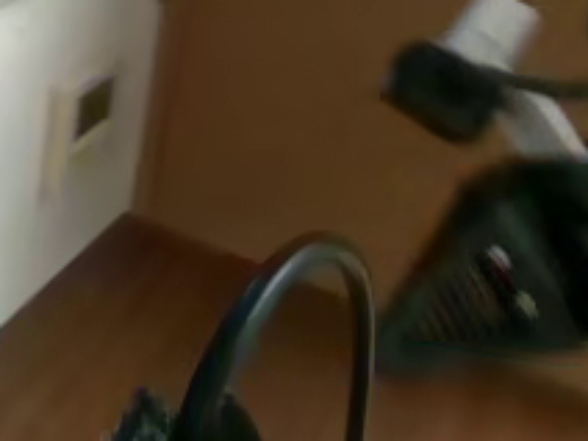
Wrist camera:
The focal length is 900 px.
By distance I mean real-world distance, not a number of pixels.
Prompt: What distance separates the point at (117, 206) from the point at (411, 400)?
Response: 417 millimetres

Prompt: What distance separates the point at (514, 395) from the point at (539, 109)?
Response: 740 millimetres

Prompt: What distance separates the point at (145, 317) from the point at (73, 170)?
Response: 182 millimetres

